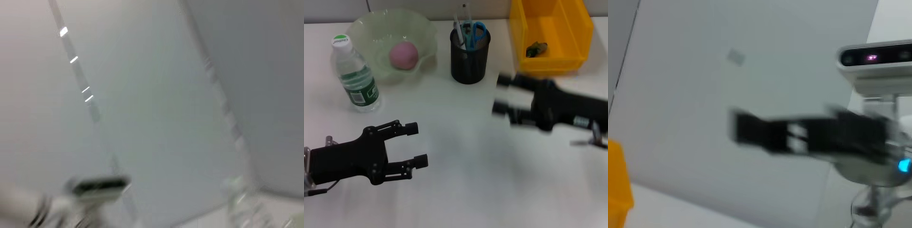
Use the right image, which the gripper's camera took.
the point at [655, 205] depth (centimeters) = 80.8
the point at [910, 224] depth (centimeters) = 262.3
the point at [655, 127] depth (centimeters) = 90.8
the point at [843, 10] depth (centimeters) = 85.9
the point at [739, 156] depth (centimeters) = 88.7
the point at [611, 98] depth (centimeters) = 91.3
